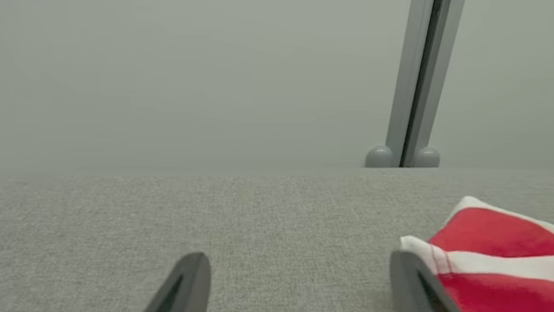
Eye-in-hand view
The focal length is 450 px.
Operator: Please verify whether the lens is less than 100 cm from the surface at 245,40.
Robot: Yes
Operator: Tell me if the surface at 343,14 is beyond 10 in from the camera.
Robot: Yes
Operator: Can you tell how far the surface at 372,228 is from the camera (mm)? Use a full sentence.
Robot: Along the camera's viewing axis, the surface at 372,228 is 259 mm out.
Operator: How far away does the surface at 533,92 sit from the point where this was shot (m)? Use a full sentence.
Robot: The surface at 533,92 appears at a camera distance of 0.652 m.
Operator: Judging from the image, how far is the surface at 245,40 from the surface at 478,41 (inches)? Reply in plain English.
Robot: Straight-line distance, the surface at 245,40 to the surface at 478,41: 12.1 in.
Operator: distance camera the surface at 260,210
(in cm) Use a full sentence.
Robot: Seen from the camera, the surface at 260,210 lies at a depth of 28.3 cm.
